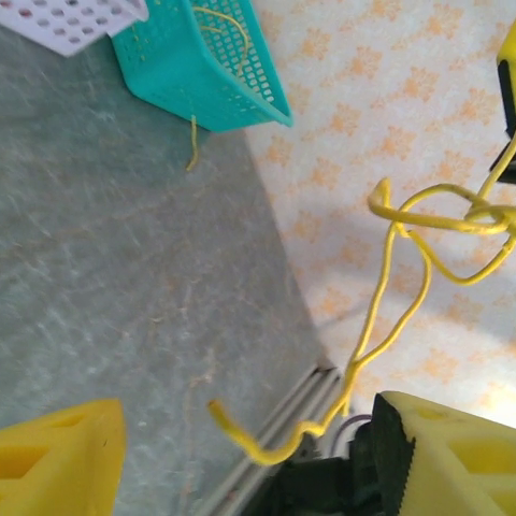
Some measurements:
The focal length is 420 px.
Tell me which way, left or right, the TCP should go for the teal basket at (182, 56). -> left
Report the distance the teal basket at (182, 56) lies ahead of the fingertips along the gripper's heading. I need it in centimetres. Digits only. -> 34.4
